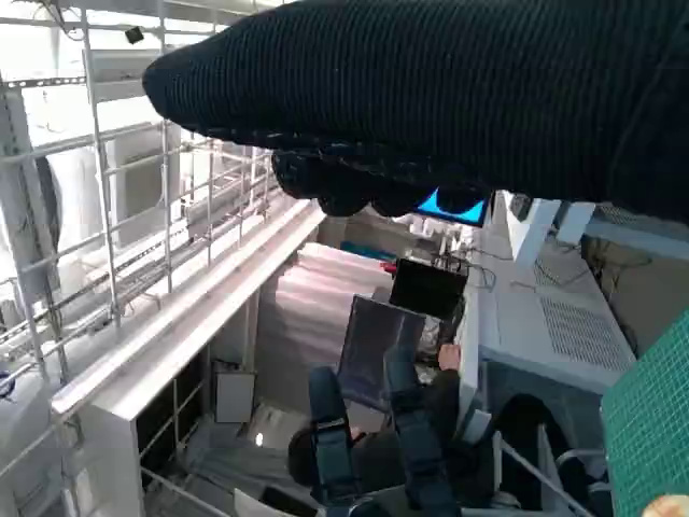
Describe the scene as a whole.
This is a cluttered indoor workspace, with a dark ribbed shape filling much of the top of the view. A white metal grid runs down the left side, and bright light comes through it. Further away there are a lit screen, cables, dark panels and a bare hand, with a green sheet at the right edge.
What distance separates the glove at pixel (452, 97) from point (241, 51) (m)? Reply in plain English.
Measured point to point, the glove at pixel (452, 97) and point (241, 51) are 0.033 m apart.
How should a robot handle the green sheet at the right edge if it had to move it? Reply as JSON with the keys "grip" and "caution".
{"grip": "pinch it gently by a free edge", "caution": "check that nothing is resting on it or holding it before pulling"}
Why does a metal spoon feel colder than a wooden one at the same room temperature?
Metal conducts heat away from your hand faster than wood does.
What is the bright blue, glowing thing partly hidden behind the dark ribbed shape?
It looks like a screen that is switched on.
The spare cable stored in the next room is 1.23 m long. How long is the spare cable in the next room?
1.23 m
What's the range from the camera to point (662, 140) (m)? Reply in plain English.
Point (662, 140) sits 0.051 m from the camera.
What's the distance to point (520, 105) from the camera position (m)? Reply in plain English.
From the lens, point (520, 105) is about 0.056 m away.
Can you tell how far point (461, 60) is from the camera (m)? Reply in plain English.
The distance from the camera to point (461, 60) is 0.057 m.
